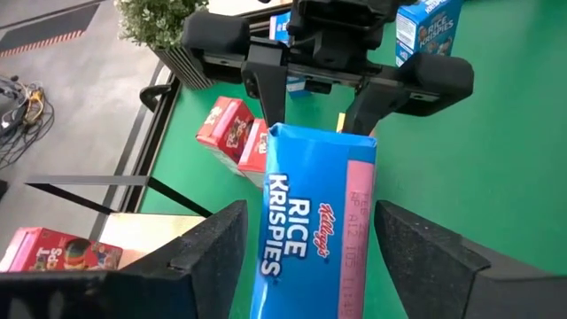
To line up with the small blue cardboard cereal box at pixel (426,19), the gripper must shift right.
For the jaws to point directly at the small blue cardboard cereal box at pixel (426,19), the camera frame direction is up.
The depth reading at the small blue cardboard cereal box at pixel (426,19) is 35.7 centimetres.
